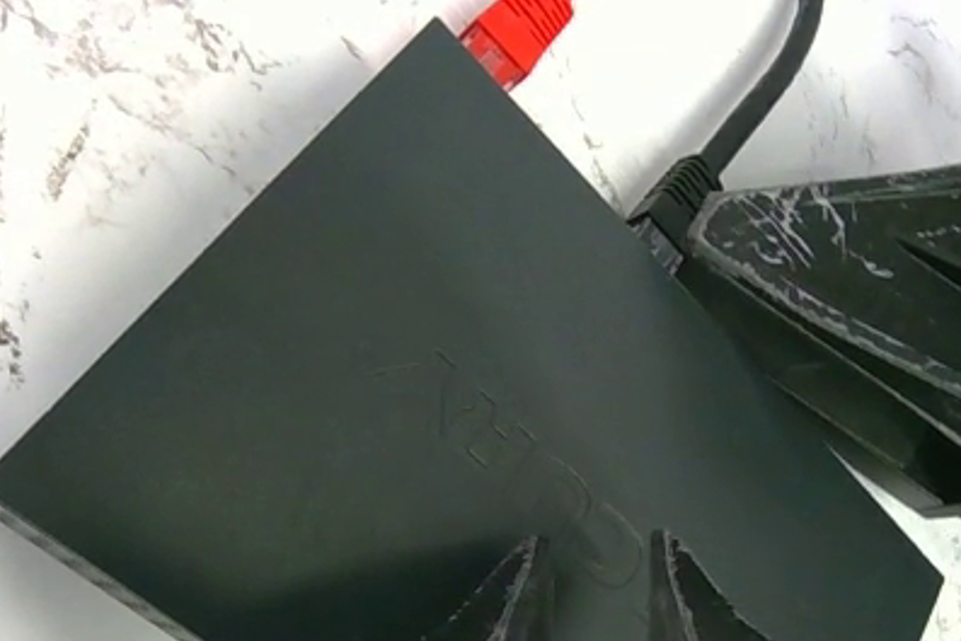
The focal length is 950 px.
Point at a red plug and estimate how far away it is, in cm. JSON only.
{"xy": [524, 22], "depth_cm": 17.5}
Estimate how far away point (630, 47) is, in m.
0.211
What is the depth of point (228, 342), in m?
0.129
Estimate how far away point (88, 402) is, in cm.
11.9
